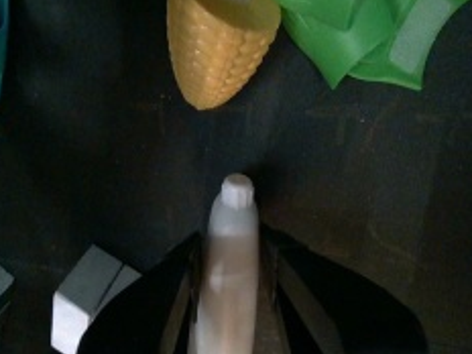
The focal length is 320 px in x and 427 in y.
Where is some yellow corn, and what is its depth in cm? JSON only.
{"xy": [220, 29], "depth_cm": 9.9}
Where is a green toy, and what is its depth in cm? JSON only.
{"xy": [361, 9], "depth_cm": 10.5}
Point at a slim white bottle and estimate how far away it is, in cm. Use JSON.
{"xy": [224, 283], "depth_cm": 13.2}
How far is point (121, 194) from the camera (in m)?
0.184
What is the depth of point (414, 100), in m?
0.125
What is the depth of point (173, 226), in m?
0.182
